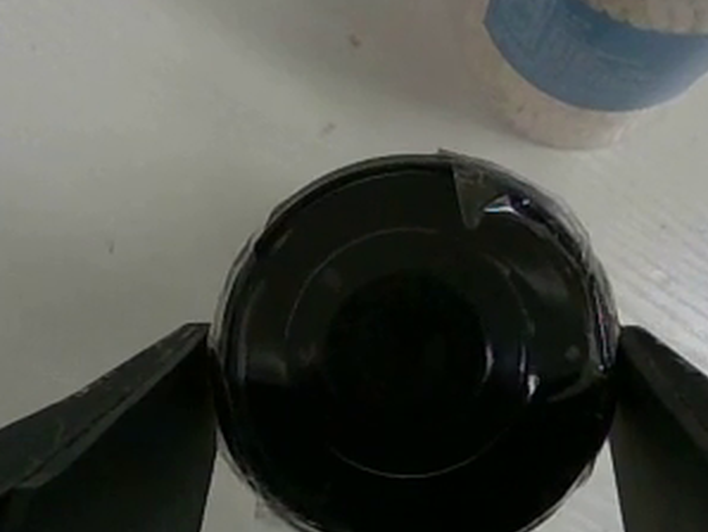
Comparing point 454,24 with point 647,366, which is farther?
point 454,24

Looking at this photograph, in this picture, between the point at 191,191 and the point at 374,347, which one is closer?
the point at 374,347

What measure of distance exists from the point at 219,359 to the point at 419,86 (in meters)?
0.13

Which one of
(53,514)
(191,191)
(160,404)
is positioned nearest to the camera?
(53,514)

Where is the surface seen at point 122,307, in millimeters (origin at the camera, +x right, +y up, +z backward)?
(-58, -10, -240)

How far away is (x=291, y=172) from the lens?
241 mm

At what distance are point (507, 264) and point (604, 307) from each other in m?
0.02

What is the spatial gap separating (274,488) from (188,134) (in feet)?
0.44

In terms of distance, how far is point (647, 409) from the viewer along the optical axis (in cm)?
11.8

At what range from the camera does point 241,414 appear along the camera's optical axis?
0.427 feet

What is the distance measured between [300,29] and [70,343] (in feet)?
0.33

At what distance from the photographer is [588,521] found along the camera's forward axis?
23.0cm

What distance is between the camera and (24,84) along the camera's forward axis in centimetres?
24.6

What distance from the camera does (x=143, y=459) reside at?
0.11 m

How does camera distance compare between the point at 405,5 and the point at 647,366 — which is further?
the point at 405,5

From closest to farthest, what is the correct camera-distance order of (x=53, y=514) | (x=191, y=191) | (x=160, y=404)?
(x=53, y=514)
(x=160, y=404)
(x=191, y=191)

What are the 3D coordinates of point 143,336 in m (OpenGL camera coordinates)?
(-0.052, -0.017, -0.239)

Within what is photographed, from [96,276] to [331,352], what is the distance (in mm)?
128

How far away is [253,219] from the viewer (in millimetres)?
240

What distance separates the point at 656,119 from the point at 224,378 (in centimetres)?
15.5

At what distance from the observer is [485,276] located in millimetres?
128

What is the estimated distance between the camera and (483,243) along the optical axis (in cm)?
12.9

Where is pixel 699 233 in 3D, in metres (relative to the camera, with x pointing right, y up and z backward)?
(0.091, 0.008, -0.235)
